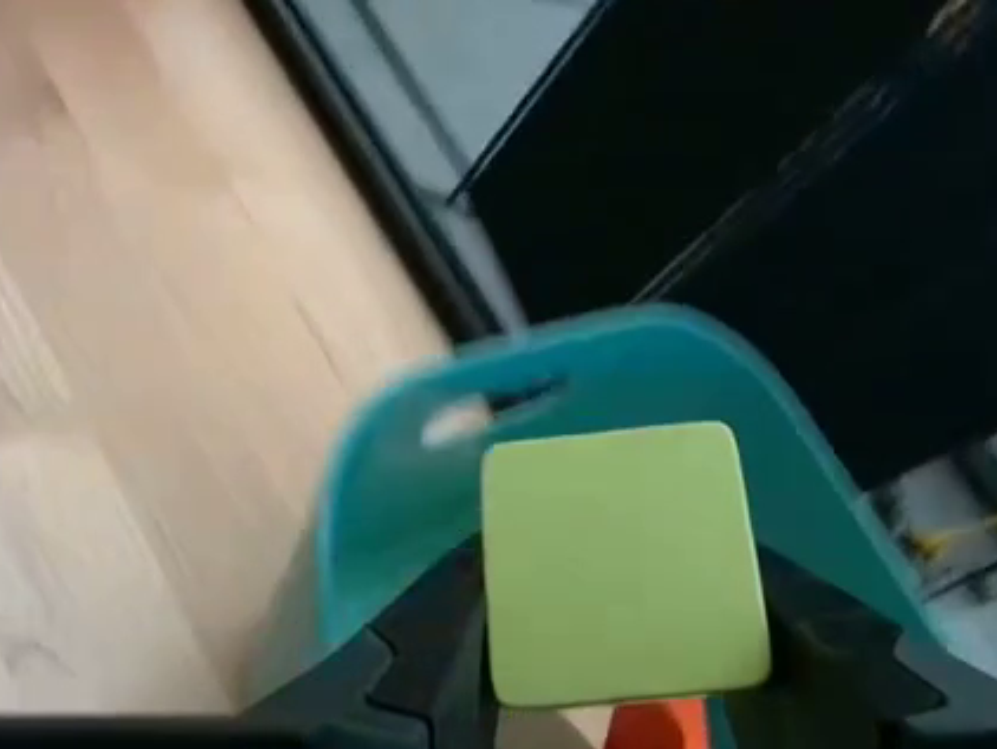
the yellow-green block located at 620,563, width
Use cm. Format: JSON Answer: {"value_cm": 3.0}
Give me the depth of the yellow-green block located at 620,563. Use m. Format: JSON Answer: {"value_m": 0.084}
